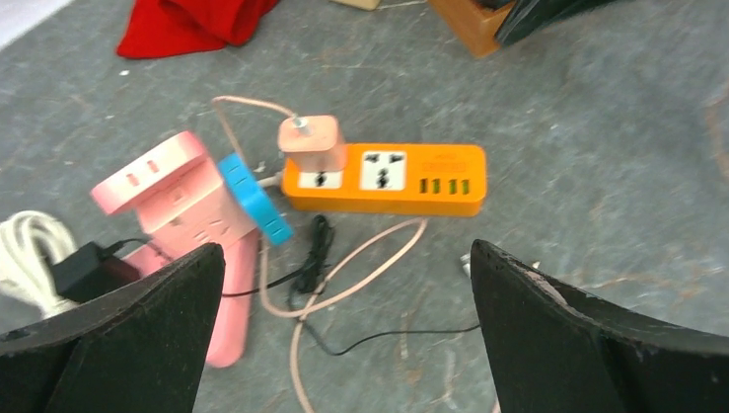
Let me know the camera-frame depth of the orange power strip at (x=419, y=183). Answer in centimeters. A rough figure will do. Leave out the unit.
33

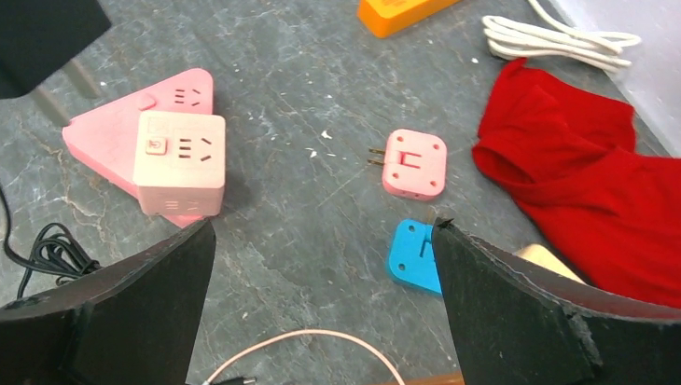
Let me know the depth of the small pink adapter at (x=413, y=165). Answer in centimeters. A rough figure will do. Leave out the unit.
38

